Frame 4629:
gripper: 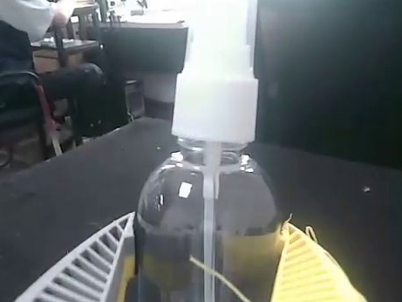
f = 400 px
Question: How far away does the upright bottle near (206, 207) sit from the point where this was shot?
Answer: 106 mm

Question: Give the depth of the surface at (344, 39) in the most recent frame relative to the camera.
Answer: 545 mm

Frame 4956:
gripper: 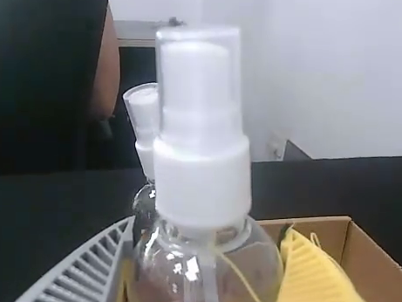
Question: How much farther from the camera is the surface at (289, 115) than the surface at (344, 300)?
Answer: 1316 mm

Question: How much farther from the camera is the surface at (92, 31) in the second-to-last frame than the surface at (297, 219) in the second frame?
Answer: 1943 mm

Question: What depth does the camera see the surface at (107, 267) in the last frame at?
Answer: 101 mm

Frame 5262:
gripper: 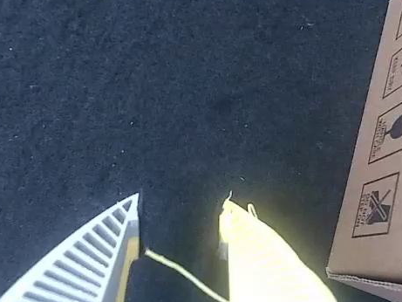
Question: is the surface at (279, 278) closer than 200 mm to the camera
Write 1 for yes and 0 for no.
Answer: 1

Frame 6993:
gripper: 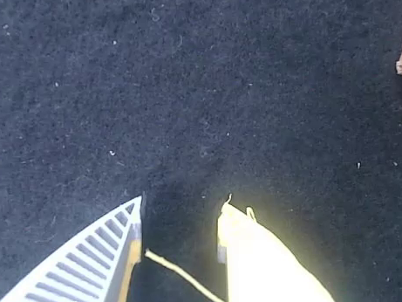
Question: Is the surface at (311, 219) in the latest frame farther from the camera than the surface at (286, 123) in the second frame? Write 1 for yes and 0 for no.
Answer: 0

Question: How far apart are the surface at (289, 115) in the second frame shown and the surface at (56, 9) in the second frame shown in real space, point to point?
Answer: 1034 mm

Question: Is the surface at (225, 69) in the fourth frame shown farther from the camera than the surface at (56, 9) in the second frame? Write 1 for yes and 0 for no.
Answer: 0

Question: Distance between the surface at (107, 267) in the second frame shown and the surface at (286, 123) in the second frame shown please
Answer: 1376 mm

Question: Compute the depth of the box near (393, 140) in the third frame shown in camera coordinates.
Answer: 153 mm

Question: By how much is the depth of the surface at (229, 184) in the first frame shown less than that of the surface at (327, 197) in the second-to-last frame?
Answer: 64 mm

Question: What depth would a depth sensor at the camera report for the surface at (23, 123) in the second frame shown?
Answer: 570 mm

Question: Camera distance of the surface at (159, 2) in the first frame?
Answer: 2484 mm

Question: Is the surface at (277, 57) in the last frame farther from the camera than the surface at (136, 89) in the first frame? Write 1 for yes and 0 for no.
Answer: 0

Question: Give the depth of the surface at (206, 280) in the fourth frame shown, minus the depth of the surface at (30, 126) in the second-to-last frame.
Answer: -21 mm

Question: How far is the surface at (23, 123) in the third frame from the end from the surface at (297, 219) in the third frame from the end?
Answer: 454 mm

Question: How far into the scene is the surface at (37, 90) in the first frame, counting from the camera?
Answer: 1786 mm

